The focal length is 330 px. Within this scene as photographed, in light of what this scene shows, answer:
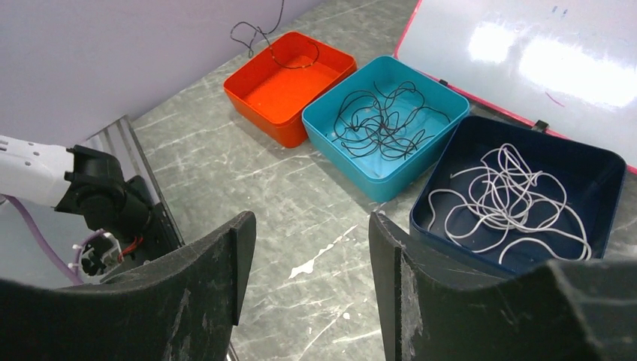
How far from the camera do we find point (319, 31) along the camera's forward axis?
28.05 inches

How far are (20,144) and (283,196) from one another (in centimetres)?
32.2

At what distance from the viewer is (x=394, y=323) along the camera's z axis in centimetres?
9.8

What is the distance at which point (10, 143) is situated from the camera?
36.2 cm

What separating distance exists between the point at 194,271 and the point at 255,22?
29.97 inches

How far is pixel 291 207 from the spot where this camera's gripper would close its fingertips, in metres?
0.340

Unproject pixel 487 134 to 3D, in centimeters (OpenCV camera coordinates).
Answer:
(22.2, -6.1, 44.0)

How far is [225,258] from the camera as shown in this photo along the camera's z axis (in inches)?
4.13

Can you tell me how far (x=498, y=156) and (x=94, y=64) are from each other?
2.346 ft

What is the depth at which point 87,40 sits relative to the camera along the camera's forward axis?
0.578 meters

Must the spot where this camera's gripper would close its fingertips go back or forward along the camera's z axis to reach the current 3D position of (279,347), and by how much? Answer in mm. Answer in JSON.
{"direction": "forward", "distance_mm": 235}

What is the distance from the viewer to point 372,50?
0.638 meters

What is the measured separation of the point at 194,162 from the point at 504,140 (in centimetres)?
49.7

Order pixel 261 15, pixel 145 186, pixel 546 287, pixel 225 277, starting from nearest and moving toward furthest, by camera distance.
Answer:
pixel 546 287, pixel 225 277, pixel 145 186, pixel 261 15

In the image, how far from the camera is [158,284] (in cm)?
6.7

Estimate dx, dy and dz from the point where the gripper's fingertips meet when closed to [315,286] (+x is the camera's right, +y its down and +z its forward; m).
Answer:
(-0.005, 0.118, 0.264)

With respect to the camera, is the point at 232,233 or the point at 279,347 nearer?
the point at 232,233

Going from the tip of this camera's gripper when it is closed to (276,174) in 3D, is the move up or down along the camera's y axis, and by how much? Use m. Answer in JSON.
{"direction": "up", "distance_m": 0.027}

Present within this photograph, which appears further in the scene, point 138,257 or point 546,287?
point 138,257

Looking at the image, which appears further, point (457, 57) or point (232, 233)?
point (457, 57)

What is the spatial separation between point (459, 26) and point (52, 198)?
1.972 feet

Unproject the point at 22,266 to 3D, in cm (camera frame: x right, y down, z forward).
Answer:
(-50.3, 14.6, 53.7)

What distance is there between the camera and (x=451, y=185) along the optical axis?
44.3 cm

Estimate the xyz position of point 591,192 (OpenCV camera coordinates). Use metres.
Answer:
(0.325, 0.017, 0.392)

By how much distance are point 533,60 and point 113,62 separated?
71.7 cm

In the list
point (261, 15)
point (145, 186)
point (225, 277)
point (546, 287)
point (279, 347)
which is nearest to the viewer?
point (546, 287)

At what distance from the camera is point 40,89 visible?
58.5cm
